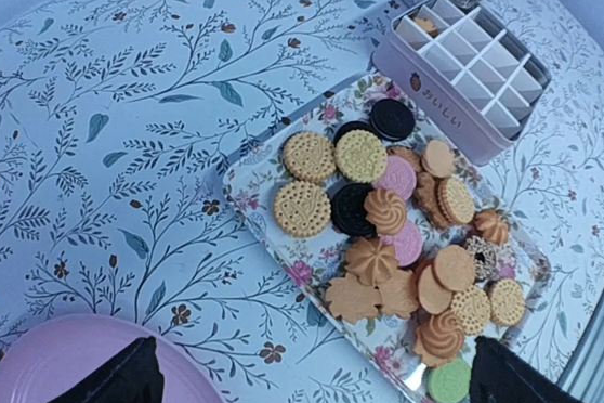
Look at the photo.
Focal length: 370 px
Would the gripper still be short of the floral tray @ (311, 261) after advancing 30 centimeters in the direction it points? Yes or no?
no
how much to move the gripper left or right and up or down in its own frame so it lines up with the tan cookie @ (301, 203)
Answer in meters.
To line the gripper up with the tan cookie @ (301, 203) in its own frame, it should move 0.012 meters left and 0.061 meters down.
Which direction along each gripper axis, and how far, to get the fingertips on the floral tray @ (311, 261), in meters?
Using the gripper's own axes, the move from the fingertips to the floral tray @ (311, 261) is 0.004 meters left, 0.101 meters down and 0.172 meters forward.
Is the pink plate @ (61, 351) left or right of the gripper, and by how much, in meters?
Roughly 0.187 meters left for the pink plate @ (61, 351).
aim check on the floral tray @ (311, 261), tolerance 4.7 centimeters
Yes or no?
no
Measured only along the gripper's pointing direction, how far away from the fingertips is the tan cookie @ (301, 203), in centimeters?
Roughly 19.7 centimeters ahead of the tips.
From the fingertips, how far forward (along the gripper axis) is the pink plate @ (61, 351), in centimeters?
About 6.8 centimeters.
